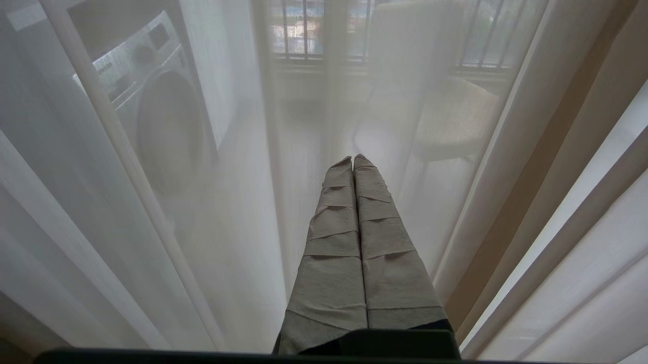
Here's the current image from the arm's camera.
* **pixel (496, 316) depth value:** 65 cm
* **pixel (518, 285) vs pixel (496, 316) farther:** Pixel (496, 316)
